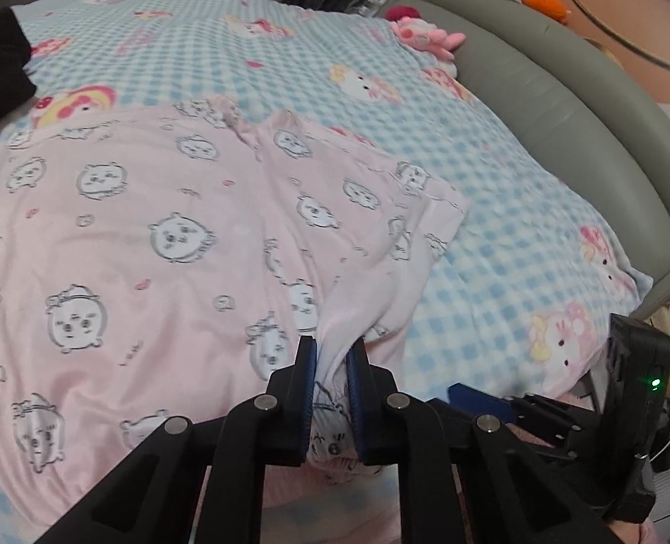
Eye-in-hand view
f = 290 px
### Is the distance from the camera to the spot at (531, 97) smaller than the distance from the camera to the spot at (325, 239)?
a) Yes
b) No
b

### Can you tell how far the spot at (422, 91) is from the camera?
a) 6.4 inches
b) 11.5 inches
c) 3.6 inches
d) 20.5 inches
d

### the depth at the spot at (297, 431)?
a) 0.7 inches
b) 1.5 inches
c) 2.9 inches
c

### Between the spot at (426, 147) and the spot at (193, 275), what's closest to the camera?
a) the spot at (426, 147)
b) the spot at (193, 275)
b

